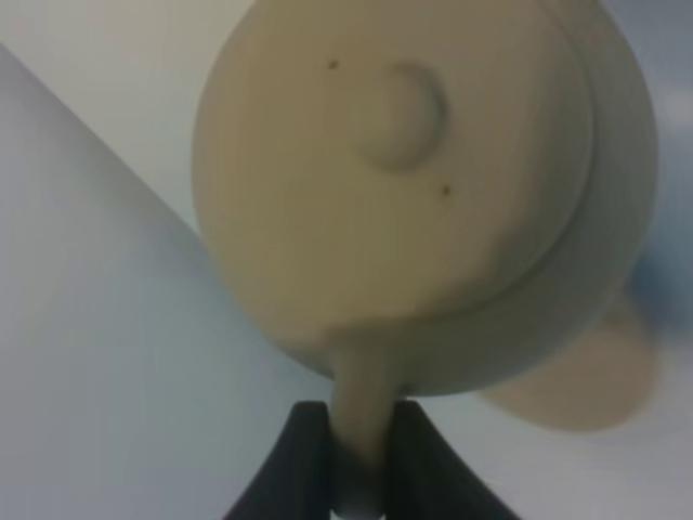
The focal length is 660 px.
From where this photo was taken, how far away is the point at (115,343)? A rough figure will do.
46 cm
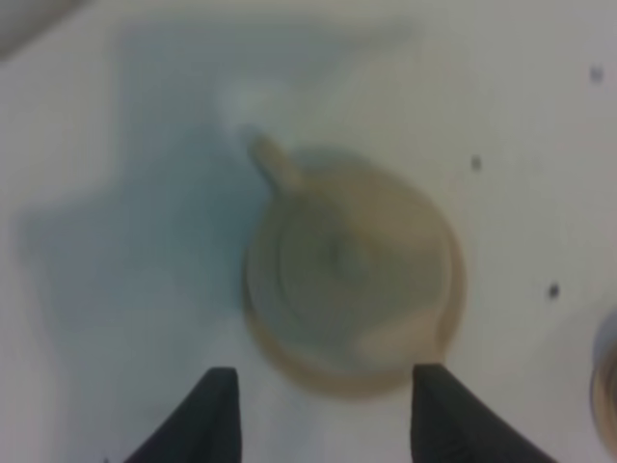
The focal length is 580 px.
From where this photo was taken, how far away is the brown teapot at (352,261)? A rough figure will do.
28 cm
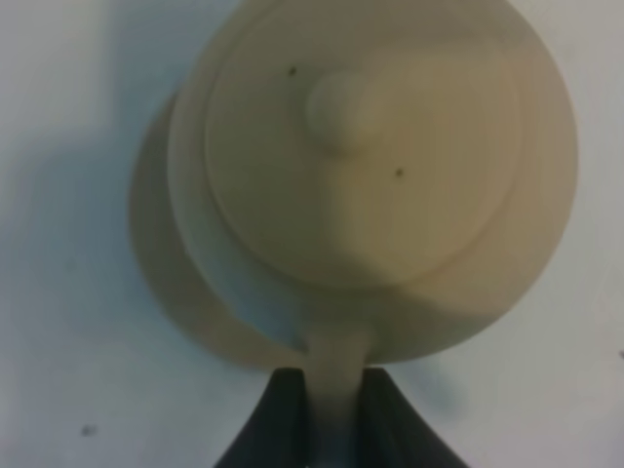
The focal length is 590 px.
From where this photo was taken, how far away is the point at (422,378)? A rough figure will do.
19 cm
